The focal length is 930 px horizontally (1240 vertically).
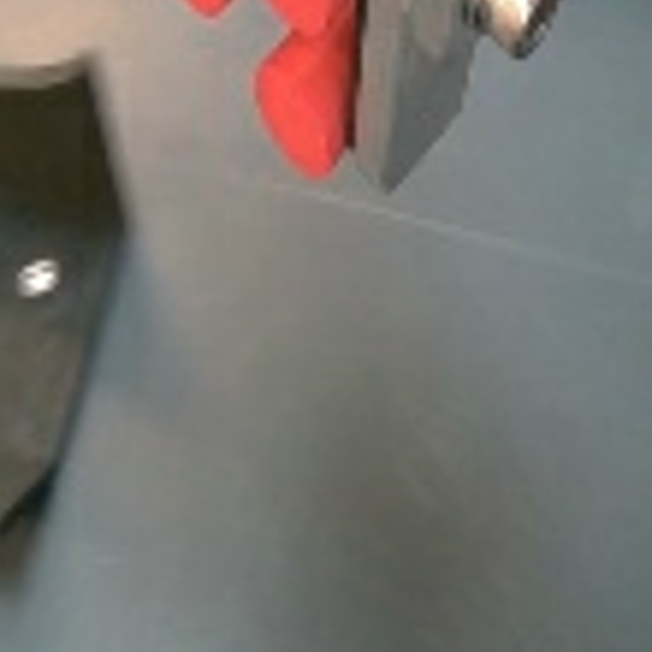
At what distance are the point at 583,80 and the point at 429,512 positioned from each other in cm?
14.6

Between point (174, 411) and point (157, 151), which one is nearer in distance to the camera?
point (174, 411)

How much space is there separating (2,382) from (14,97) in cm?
7.3

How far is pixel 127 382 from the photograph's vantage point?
316 millimetres

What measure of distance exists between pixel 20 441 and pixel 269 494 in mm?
83

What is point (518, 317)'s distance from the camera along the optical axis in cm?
32.6

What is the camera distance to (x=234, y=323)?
0.324 meters

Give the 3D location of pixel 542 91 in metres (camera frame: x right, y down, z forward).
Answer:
(0.083, -0.068, 0.360)

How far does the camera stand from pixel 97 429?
1.017 feet

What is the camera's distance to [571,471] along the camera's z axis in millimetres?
308

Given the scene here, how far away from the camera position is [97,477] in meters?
0.304

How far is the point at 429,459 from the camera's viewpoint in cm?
30.8

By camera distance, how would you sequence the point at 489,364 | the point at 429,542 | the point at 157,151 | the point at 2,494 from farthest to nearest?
the point at 157,151, the point at 489,364, the point at 429,542, the point at 2,494

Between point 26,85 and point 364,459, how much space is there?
0.464 feet

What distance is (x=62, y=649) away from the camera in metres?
0.286

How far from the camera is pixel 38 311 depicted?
12.49 inches

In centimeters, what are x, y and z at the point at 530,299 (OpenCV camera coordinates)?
(7.1, -0.8, 32.9)

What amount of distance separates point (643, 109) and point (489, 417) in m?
0.116

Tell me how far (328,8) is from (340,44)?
0.011 meters

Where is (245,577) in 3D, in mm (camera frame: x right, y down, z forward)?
(-25, 58, 294)

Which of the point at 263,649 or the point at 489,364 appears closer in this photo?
the point at 263,649

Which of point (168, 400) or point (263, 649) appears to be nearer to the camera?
point (263, 649)

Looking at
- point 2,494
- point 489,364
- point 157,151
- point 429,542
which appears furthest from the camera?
point 157,151
